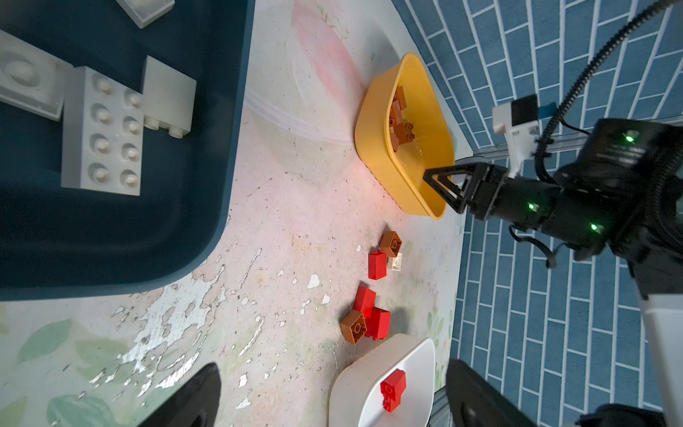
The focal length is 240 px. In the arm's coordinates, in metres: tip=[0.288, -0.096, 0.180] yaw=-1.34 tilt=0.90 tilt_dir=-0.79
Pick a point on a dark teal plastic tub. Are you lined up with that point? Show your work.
Dark teal plastic tub: at (86, 243)
Where the gripper would land, going straight down: (192, 283)
Error right in the picture ≈ -0.063 m
Error up in the picture ≈ 0.038 m
Picture right, in the arm's axes = (cos(yaw), sin(yaw)) = (cos(-1.34), sin(-1.34)) = (0.229, -0.973)
Picture up, in the arm's axes = (-sin(yaw), cos(yaw)) = (0.973, 0.229)
Move = error right * picture right + error up * picture up = -0.063 * (0.229, -0.973) + 0.038 * (0.973, 0.229) = (0.023, 0.070) m
Target = tip + move = (0.288, -0.096) + (0.023, 0.070) = (0.311, -0.026) m
Length of the move = sqrt(0.023^2 + 0.070^2) = 0.074 m
Lined up (within 0.02 m)? 0.074 >= 0.02, so no
